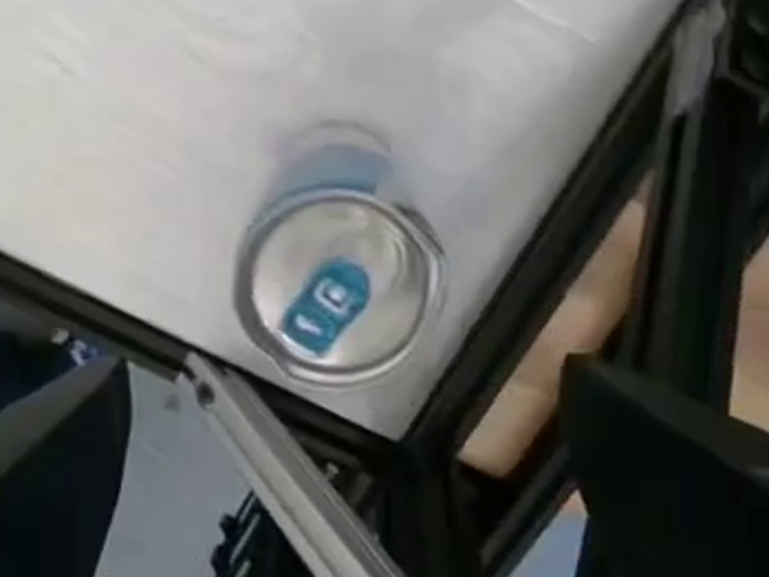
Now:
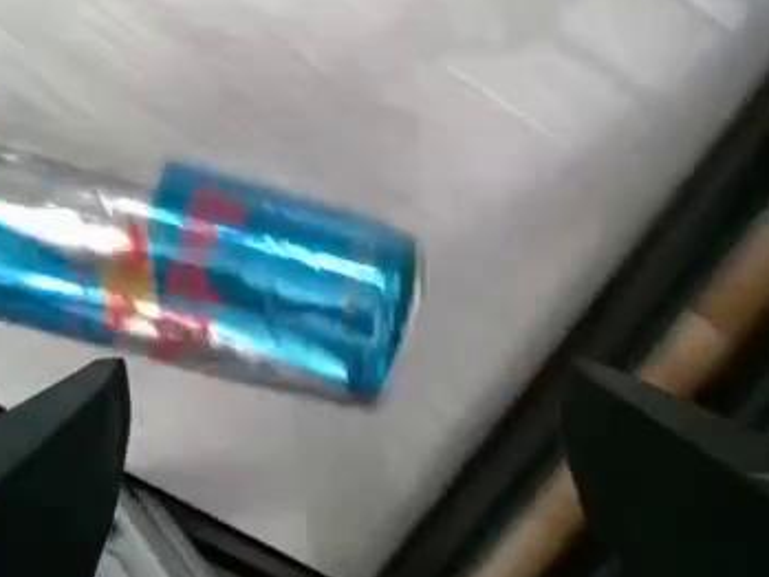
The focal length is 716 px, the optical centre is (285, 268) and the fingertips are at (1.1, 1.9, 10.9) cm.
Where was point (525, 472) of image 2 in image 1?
[508, 340]
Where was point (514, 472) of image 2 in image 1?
[501, 338]
